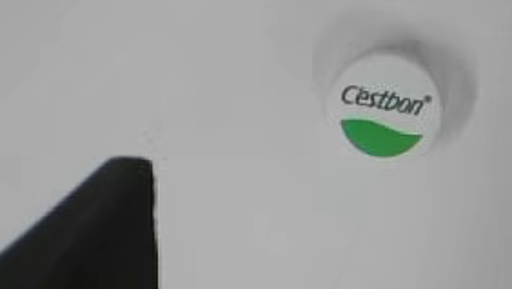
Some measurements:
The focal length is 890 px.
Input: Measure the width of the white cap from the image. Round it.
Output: 3 cm
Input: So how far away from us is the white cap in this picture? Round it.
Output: 22 cm
